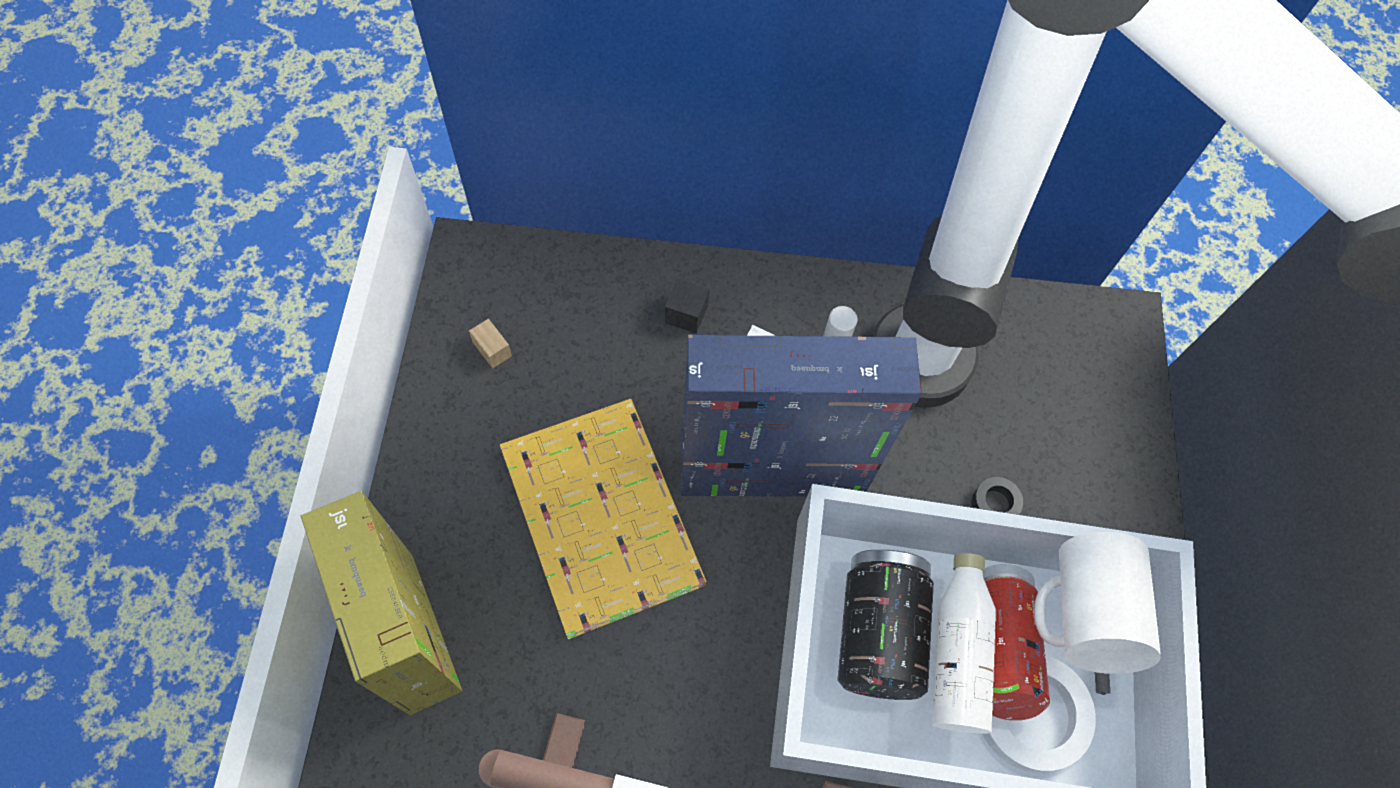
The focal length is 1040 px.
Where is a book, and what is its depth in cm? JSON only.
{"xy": [601, 518], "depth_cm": 112.6}
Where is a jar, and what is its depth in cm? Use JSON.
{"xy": [887, 625], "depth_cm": 101.6}
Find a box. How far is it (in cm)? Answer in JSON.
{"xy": [792, 411], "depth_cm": 94.5}
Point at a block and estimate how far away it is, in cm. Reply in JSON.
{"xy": [686, 305], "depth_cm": 121.2}
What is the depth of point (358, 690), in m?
1.060
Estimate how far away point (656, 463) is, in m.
1.154
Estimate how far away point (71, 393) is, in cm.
203.2
